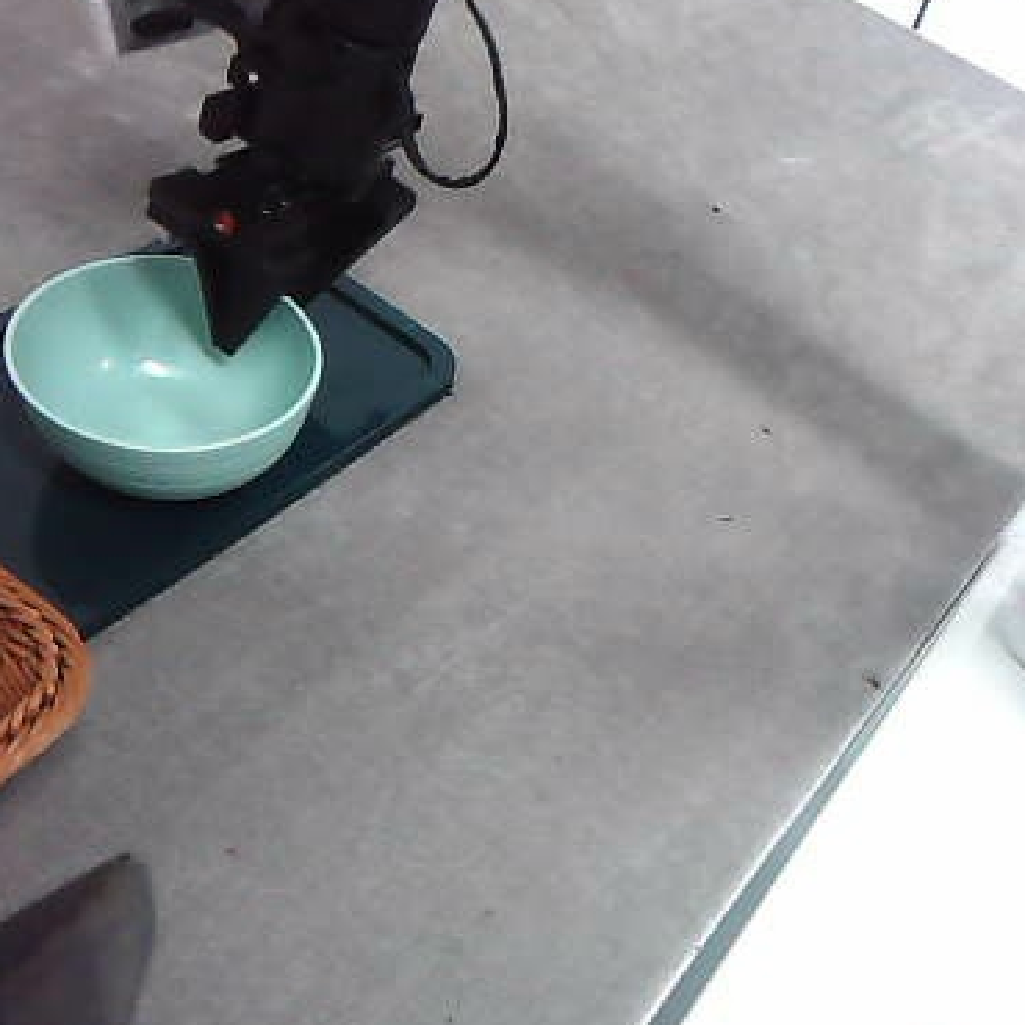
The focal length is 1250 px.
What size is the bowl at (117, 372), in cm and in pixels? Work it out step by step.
Real span: about 12.0 cm
Opposite edges: (11, 317), (298, 434)
Span in pixels = sqrt((298 - 11)^2 + (434 - 317)^2) = 310 px
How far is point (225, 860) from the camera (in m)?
0.440
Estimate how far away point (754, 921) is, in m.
0.475
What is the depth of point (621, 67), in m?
0.879
